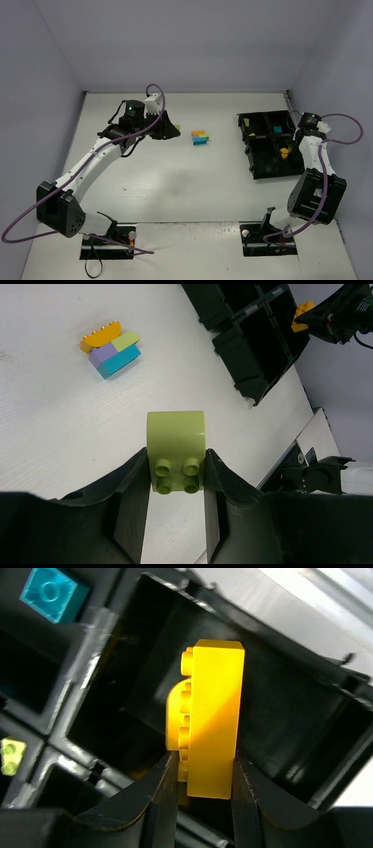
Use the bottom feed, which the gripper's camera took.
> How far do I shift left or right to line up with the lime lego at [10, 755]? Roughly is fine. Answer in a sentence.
Measured left/right from the fingertips, the lime lego at [10, 755] sits 16 centimeters to the left.
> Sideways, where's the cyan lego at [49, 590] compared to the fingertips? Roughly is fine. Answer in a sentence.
Laterally, the cyan lego at [49, 590] lies away from the gripper tips by 11 centimeters to the left.
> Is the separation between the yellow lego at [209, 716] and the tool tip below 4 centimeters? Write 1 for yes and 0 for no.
1
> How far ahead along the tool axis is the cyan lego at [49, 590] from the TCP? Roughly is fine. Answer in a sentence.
The cyan lego at [49, 590] lies ahead of the gripper tips, along the gripper axis, by 12 centimeters.
